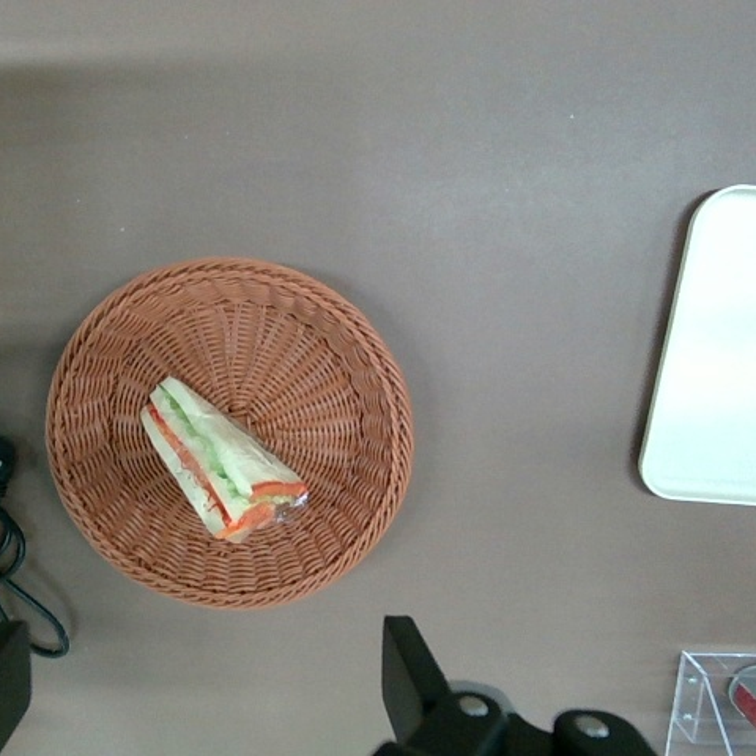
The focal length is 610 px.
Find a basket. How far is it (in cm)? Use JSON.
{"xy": [322, 348], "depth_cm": 51.3}
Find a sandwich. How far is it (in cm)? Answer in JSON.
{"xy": [219, 460], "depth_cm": 44.6}
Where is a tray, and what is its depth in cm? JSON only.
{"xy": [731, 348], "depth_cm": 51.2}
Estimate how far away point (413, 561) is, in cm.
56.7
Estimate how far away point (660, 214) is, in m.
0.493
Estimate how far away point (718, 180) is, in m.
0.486
